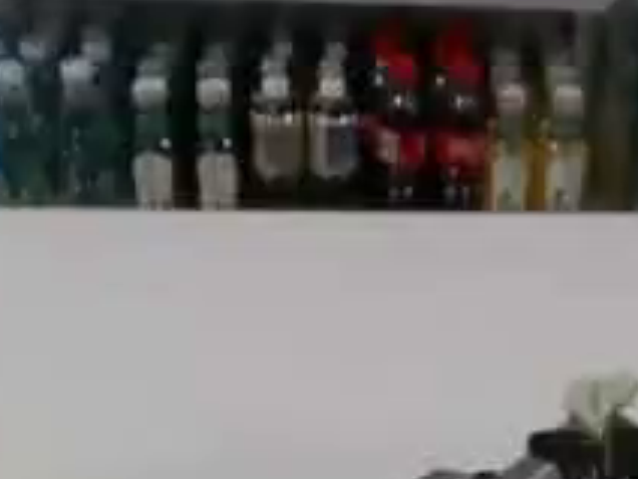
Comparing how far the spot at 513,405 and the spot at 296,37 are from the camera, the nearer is the spot at 513,405.
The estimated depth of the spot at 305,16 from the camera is 54 inches.
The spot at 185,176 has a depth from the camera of 50 inches.
